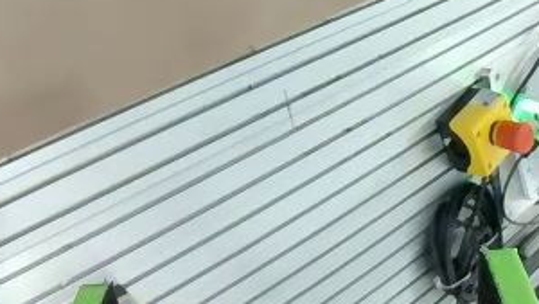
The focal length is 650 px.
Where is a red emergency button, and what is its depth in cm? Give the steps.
Position in the image: (514, 137)
Edge pixels: (490, 134), (535, 140)
Size in pixels = √((535 - 490)² + (140 - 134)²) = 45 px
Actual size ≈ 5.3 cm
Depth = focal length · actual size / size in pixels = 650 · 5.3 / 45 = 76.6 cm
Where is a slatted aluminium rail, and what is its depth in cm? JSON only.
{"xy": [256, 200], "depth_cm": 63.2}
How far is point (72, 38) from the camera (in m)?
0.356
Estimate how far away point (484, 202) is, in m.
0.829
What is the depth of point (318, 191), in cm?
68.0
